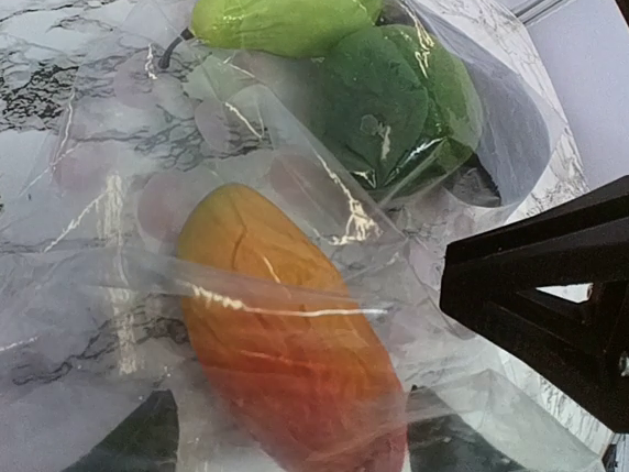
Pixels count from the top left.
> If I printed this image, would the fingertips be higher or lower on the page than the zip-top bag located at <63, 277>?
Lower.
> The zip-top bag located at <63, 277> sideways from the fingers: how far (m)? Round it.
Left 0.07 m.
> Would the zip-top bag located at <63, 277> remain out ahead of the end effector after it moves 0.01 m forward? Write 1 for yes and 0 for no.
1
